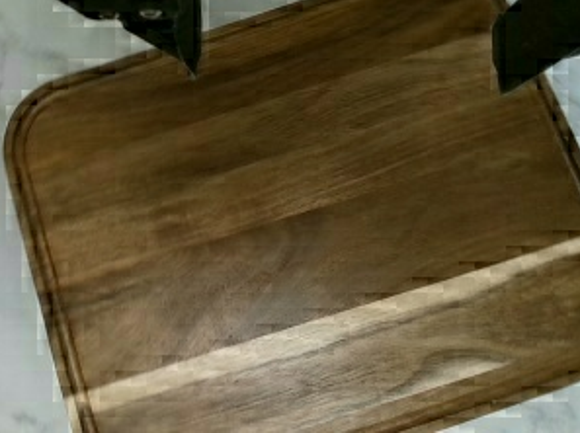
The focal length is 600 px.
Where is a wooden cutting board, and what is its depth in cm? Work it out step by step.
Pixel: (325, 248)
Edges: (45, 314), (577, 151)
Size in pixels = √((577 - 45)² + (314 - 151)²) = 556 px
Real size ≈ 39.7 cm
Distance = focal length · real size / size in pixels = 600 · 39.7 / 556 = 42.8 cm
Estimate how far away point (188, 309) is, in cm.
41.4
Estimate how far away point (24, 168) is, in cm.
43.6
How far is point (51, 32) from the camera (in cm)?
46.6
